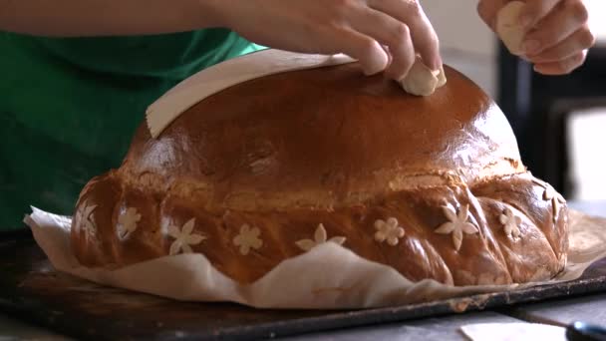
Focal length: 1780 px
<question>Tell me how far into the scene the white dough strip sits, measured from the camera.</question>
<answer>Around 1.39 m.</answer>
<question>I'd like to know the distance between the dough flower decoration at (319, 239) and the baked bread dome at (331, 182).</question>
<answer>Around 0.05 m.</answer>
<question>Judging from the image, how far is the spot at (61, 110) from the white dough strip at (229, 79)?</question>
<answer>Around 0.36 m.</answer>
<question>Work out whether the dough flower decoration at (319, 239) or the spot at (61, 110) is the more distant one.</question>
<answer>The spot at (61, 110).</answer>
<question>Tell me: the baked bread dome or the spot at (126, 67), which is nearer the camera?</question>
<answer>The baked bread dome.</answer>
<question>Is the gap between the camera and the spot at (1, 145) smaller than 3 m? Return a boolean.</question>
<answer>True</answer>
